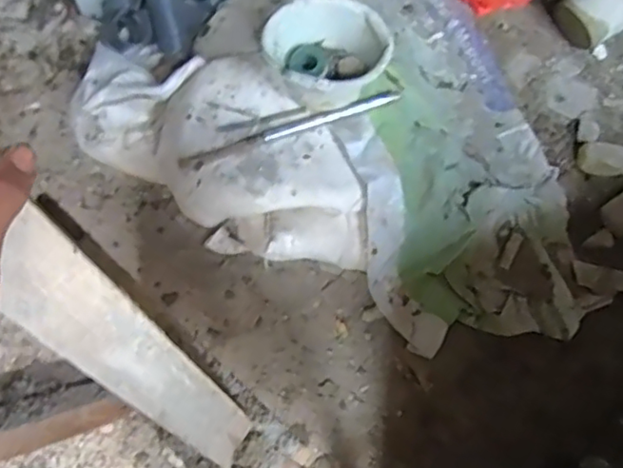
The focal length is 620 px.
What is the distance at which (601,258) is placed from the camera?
5.222ft

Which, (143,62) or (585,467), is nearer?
(585,467)

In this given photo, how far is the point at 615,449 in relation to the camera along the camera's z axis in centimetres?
128.2

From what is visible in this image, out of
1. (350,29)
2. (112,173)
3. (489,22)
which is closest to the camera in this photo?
(350,29)

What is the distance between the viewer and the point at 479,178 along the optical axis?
5.063 ft

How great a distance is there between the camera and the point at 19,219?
331mm

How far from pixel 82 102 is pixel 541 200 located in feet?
3.92

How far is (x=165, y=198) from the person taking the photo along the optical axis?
1.61 m

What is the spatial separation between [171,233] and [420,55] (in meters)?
0.83

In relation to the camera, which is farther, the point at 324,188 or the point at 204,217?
the point at 204,217

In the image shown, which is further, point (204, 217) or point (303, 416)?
point (204, 217)

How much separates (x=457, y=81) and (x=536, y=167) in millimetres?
346

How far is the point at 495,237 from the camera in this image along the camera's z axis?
1.52 metres

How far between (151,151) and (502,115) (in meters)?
0.95

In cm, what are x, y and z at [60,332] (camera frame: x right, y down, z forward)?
(-16.2, 6.4, 39.1)

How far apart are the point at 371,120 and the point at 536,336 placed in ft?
2.01

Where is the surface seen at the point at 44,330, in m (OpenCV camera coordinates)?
(-0.169, 0.061, 0.382)

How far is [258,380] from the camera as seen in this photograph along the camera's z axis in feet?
4.55

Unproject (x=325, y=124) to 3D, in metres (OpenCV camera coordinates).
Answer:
(0.031, -0.248, 1.420)

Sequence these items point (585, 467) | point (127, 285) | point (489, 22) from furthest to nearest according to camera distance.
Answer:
point (489, 22), point (585, 467), point (127, 285)

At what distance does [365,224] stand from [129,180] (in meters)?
0.68

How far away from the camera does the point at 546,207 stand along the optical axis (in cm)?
155.5

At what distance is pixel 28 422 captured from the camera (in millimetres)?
626
